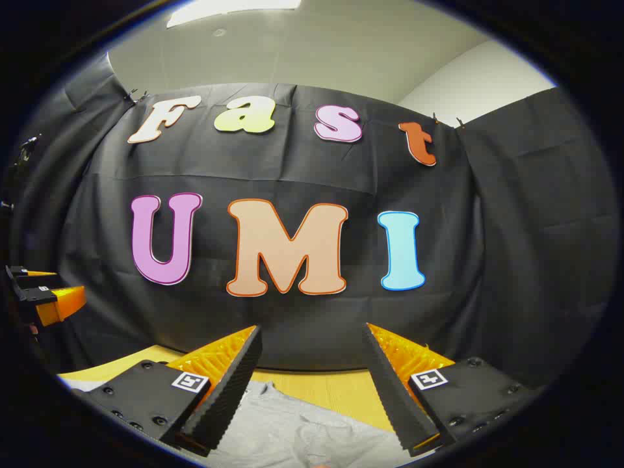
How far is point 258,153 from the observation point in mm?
669

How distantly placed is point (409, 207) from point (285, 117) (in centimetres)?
65.1

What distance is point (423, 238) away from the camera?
0.731 meters

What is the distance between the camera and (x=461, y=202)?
0.802m

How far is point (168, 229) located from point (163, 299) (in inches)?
10.64

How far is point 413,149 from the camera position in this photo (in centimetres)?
85.9

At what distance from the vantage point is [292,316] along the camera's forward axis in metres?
0.601

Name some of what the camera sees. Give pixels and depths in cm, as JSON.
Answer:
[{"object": "wooden tabletop", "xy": [336, 387], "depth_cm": 47.6}]

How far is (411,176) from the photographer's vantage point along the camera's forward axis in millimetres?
809

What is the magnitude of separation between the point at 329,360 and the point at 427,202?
0.793 meters

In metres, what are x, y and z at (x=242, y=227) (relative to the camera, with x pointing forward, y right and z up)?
(0.608, -0.212, 0.024)

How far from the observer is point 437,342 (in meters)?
0.612

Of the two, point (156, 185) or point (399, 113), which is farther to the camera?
point (399, 113)

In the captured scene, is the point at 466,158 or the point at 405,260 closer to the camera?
the point at 405,260

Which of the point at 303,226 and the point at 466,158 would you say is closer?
the point at 303,226

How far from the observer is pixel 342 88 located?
2.024 m

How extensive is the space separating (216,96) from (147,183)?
1.718ft

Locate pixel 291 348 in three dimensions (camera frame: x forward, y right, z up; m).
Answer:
(0.582, -0.066, -0.421)
